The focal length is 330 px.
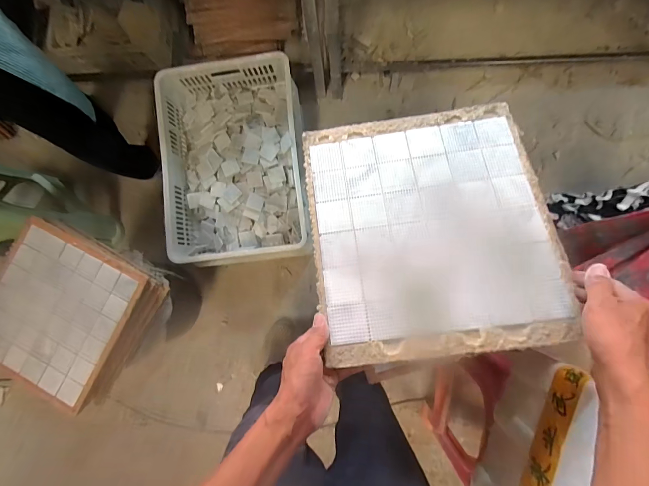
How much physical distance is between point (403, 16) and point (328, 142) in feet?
2.796

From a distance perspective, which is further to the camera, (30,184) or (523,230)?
(30,184)

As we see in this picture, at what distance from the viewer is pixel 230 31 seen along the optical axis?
0.945 m

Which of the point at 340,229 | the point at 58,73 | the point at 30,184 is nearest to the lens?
the point at 340,229

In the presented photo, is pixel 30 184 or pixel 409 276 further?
pixel 30 184

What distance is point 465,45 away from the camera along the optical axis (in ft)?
3.522

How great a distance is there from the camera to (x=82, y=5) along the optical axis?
82.7 cm

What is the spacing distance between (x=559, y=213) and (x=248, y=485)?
2.417ft

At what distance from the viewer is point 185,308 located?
101.2 cm

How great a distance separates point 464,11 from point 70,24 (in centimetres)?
112.4

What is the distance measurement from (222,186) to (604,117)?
116.4cm

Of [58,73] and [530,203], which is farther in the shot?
[58,73]

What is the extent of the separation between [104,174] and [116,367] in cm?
59.8

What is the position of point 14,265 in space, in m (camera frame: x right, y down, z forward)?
(-0.566, 0.040, 0.596)

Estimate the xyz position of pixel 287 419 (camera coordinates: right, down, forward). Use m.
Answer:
(-0.038, 0.181, 0.335)

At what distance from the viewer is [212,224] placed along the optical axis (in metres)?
0.915

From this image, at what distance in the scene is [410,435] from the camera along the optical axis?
3.281ft

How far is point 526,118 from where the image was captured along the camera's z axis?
3.394 feet

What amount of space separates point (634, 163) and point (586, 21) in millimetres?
474

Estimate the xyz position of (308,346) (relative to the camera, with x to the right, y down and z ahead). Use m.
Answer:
(-0.019, 0.120, 0.378)

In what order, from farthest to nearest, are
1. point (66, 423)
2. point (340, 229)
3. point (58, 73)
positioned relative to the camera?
point (66, 423), point (58, 73), point (340, 229)

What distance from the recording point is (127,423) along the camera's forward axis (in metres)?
0.960

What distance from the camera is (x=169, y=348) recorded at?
1002 millimetres
